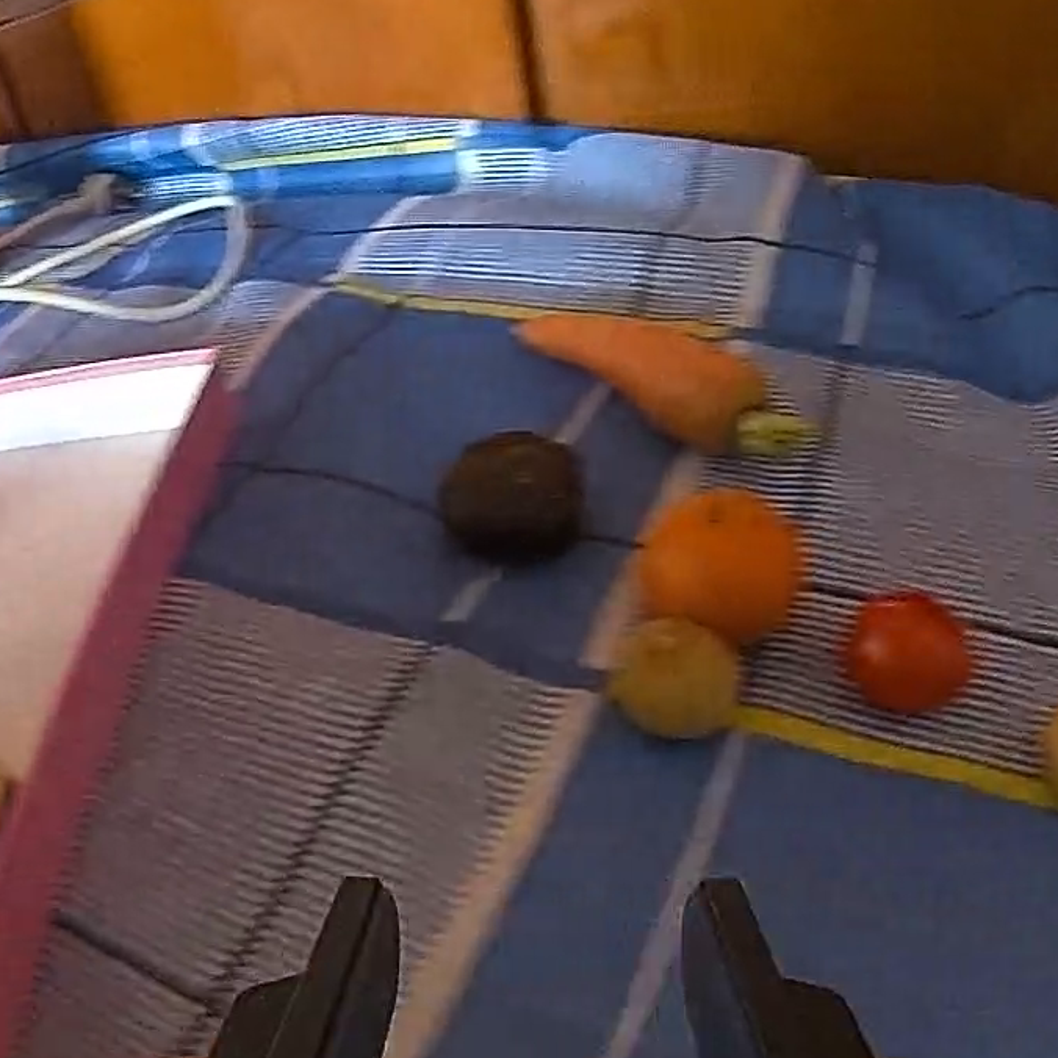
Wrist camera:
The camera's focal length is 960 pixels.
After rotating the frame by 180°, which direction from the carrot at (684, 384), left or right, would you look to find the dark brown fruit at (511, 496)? Right
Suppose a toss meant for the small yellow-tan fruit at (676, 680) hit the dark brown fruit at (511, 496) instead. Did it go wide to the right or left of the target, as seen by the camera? Left
